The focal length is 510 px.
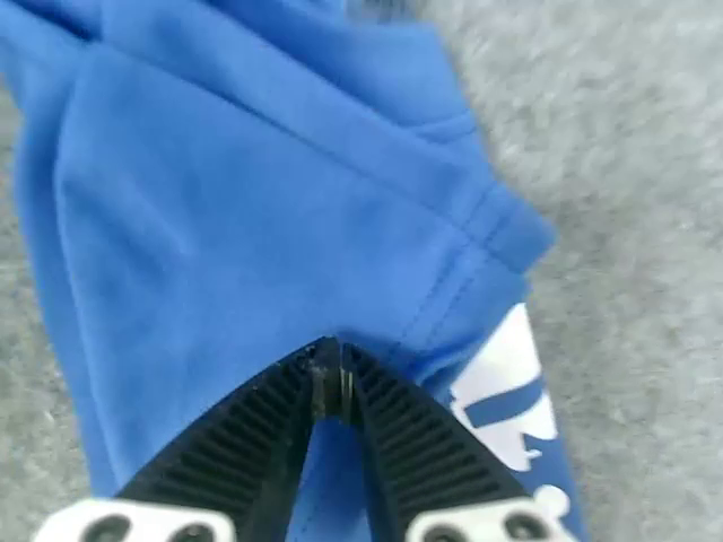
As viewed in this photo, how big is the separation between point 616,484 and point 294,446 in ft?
0.389

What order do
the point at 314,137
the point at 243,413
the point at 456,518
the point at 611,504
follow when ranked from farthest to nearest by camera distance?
1. the point at 611,504
2. the point at 314,137
3. the point at 243,413
4. the point at 456,518

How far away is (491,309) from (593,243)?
3.9 centimetres

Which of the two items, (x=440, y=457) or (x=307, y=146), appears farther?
(x=307, y=146)

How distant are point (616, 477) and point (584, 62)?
126 millimetres

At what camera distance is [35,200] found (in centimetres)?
11.8

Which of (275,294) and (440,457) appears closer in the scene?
(440,457)

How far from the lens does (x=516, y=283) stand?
0.422ft

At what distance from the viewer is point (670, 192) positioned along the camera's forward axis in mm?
142

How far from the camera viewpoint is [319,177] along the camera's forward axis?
12.3 cm

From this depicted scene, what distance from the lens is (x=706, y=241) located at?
14.7cm

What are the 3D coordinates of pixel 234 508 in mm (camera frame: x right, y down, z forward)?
(-21, 36, 78)

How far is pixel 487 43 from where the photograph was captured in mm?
127

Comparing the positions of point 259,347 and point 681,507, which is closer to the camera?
point 259,347

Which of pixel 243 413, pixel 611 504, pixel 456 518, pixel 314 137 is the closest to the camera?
pixel 456 518

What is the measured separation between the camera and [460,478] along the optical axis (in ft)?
0.278

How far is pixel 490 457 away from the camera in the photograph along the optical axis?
90mm

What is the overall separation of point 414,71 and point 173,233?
6.9cm

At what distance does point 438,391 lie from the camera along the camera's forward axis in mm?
133

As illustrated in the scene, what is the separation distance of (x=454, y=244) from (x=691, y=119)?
7.6 cm

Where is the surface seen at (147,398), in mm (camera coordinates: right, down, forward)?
(-57, 32, 130)

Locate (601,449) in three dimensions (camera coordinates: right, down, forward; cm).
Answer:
(7.1, 5.6, 16.0)
